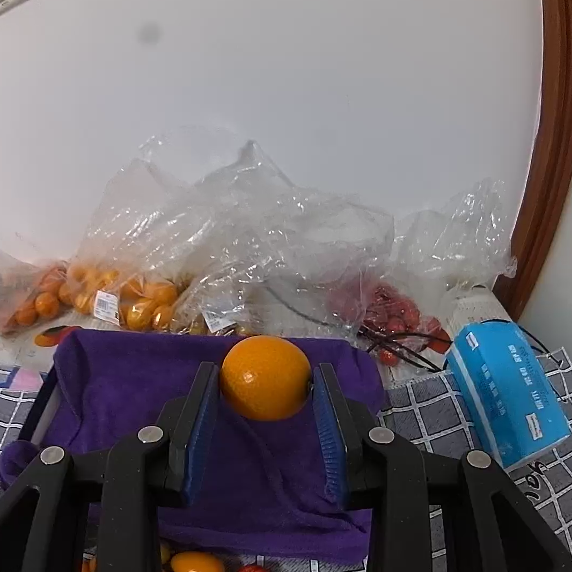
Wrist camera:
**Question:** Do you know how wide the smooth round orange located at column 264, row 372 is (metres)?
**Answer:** Roughly 0.031 m.

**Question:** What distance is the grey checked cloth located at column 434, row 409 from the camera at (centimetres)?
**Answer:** I'd say 28.9 cm.

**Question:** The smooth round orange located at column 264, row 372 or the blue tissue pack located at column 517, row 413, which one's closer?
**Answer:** The smooth round orange sits closer.

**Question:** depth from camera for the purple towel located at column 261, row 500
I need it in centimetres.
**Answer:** That's 23.5 cm.

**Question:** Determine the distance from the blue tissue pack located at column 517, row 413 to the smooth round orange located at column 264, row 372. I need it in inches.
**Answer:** About 10.2 in.

